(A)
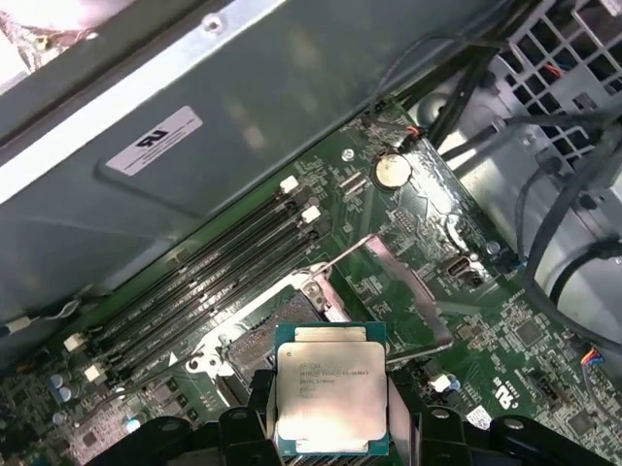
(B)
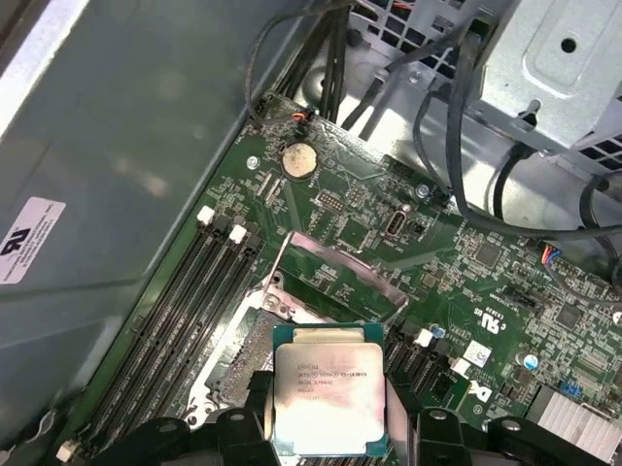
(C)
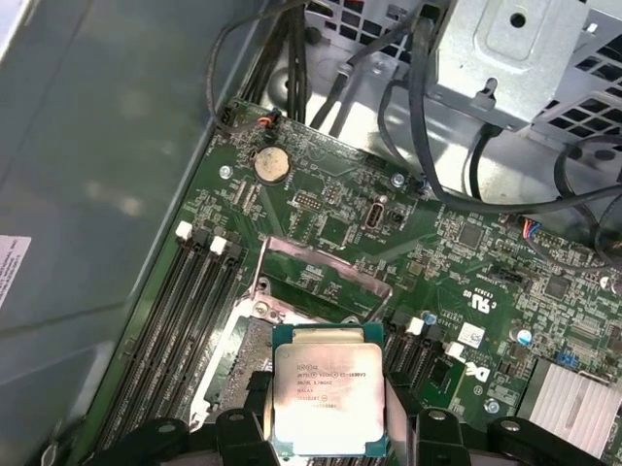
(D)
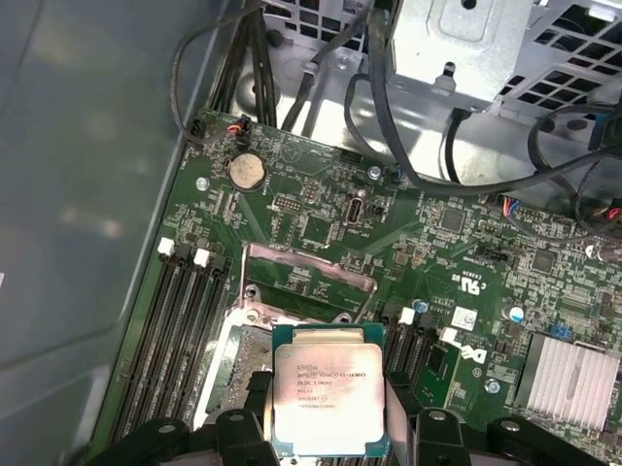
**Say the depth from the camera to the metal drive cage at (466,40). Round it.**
15 cm.

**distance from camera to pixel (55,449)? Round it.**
19 cm.

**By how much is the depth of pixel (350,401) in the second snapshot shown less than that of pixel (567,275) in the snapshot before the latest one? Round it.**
7 cm.

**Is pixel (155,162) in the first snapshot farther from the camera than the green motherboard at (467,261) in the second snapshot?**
Nope.

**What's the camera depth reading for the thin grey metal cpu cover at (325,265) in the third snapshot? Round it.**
22 cm.

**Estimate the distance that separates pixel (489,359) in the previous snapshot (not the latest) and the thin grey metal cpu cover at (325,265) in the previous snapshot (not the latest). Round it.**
11 cm.

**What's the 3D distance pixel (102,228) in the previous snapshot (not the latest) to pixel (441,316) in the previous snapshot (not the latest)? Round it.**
18 cm.

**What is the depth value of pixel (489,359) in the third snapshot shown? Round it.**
22 cm.

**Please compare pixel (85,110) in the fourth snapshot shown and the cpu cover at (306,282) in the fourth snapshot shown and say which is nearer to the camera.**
Pixel (85,110) in the fourth snapshot shown.

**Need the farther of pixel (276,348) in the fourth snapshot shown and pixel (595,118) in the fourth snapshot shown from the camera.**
Pixel (595,118) in the fourth snapshot shown.

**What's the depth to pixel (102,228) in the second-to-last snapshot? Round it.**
16 cm.

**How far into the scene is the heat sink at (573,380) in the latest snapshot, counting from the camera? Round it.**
21 cm.

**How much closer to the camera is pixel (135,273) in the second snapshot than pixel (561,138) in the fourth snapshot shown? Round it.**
4 cm.

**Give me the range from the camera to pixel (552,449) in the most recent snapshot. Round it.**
9 cm.

